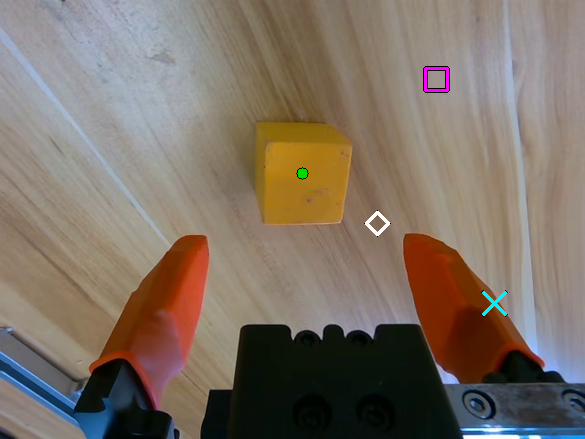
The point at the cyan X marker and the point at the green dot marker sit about 0.092 m from each other.
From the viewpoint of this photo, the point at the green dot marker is 0.162 m away.
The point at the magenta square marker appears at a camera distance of 0.191 m.
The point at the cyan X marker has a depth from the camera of 0.107 m.
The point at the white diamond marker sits 0.230 m from the camera.
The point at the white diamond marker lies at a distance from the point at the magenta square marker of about 0.090 m.
